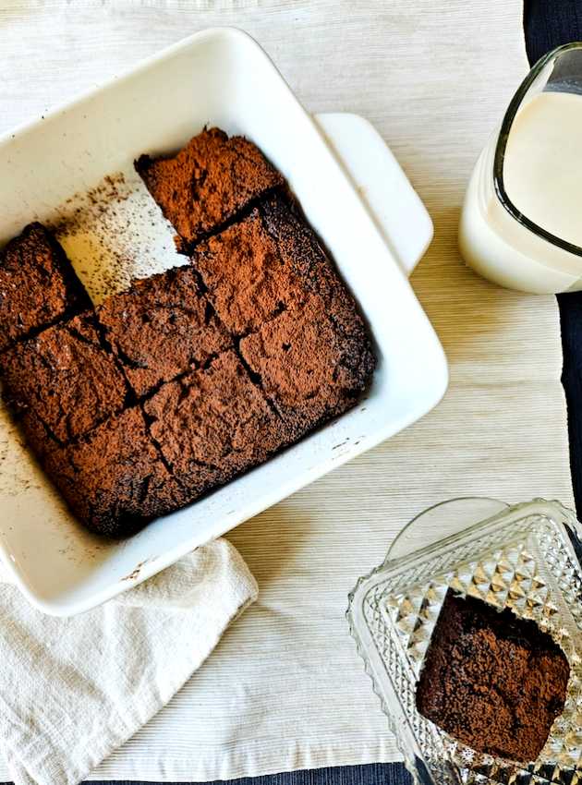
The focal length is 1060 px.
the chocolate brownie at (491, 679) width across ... 7.1 cm
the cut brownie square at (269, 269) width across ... 6.9 cm
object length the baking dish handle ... 8.3 cm
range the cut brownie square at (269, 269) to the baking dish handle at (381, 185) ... 7.3 cm
